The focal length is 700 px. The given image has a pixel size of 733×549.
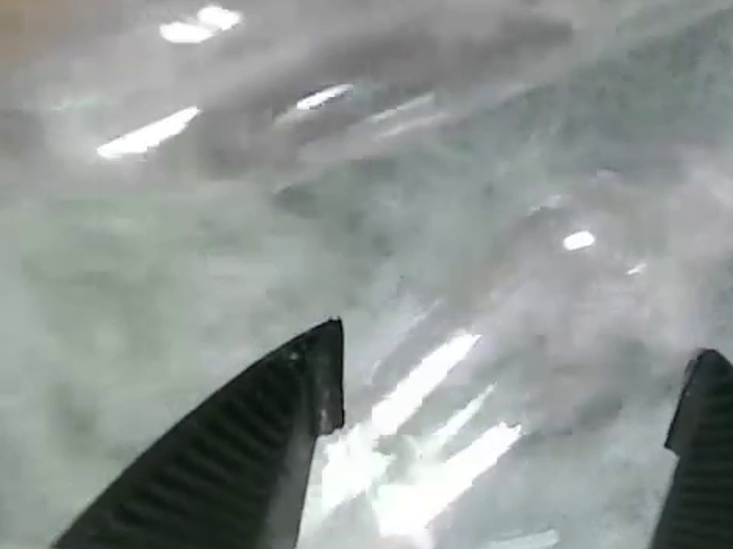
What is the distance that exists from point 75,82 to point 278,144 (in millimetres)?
40

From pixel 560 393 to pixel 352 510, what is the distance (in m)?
0.059

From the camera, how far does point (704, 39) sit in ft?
0.399

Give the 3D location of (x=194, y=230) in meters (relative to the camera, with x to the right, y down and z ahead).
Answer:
(-0.035, -0.009, 0.147)

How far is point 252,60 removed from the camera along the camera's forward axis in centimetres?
13.1

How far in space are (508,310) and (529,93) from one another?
0.046 metres

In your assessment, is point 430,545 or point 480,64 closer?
point 480,64

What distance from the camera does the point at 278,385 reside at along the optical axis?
115mm

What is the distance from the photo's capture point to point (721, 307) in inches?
5.64

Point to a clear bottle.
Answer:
[421, 446]

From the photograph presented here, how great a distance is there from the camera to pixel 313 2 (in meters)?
0.126

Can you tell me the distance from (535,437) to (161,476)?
0.304 feet

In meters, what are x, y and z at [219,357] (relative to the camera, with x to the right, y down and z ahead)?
(-0.032, 0.018, 0.160)

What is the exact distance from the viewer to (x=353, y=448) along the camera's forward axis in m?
0.167

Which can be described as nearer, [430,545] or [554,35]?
[554,35]

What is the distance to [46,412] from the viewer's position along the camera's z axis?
0.170 m

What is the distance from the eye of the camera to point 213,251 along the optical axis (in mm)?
149
